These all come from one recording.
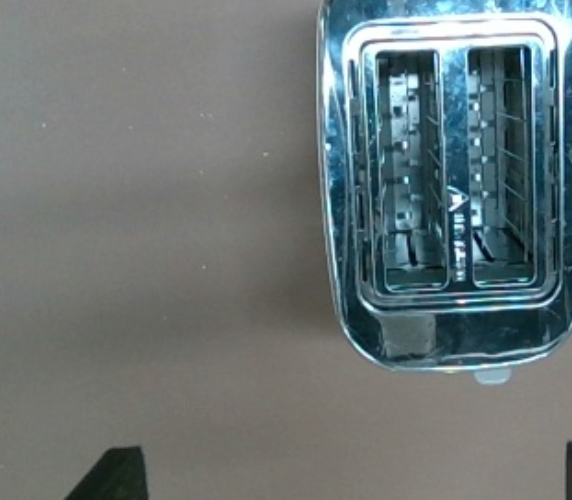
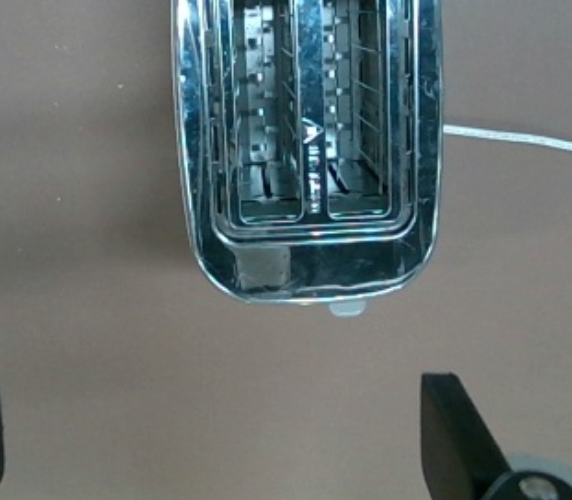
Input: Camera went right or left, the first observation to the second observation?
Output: right
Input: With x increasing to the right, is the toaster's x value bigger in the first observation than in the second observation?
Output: yes
